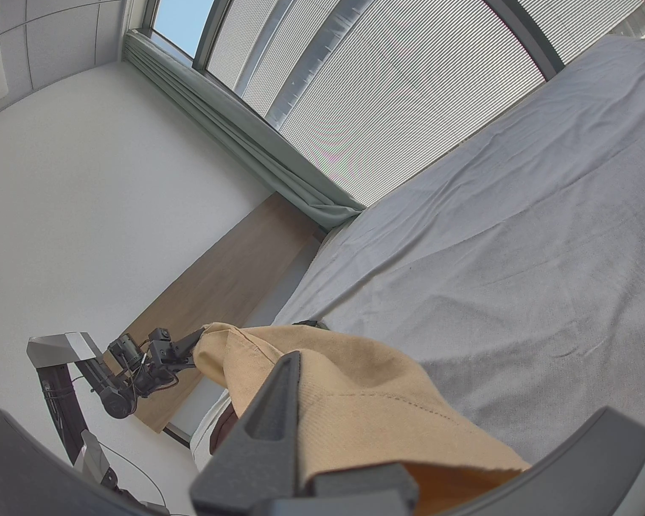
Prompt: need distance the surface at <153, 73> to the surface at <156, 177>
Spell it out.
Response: one thousand twenty-seven millimetres

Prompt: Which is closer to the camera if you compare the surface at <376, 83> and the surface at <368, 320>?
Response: the surface at <368, 320>

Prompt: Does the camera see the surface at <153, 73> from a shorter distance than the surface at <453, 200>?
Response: no

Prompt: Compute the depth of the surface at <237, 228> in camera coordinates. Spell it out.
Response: one thousand one hundred ninety-eight millimetres

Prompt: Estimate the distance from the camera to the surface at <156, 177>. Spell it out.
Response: one thousand thirty millimetres

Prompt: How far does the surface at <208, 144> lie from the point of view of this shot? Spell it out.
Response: one thousand three hundred thirty-eight millimetres

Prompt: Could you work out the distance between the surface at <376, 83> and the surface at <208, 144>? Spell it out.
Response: one thousand one hundred ninety-four millimetres

